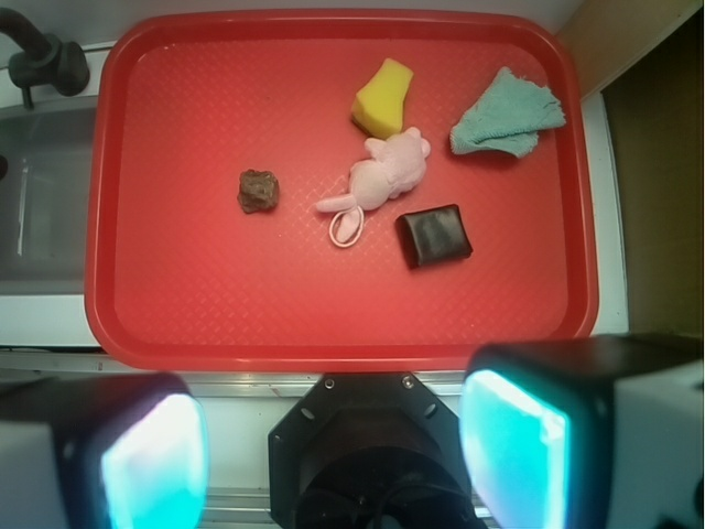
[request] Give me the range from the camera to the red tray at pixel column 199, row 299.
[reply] 11.5 inches
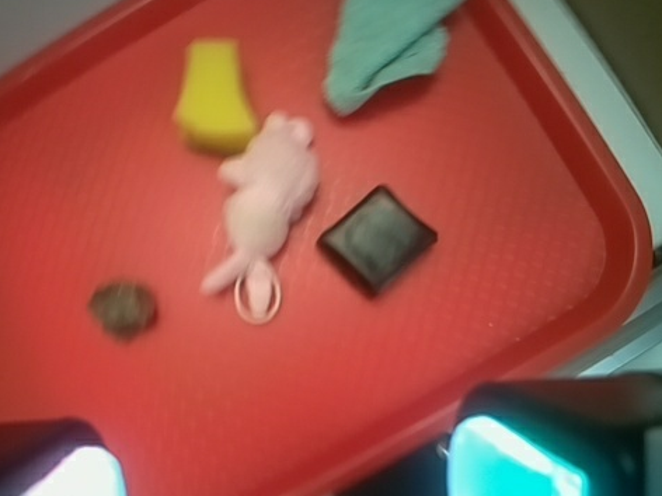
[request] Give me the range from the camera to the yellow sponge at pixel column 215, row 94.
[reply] 9.5 inches
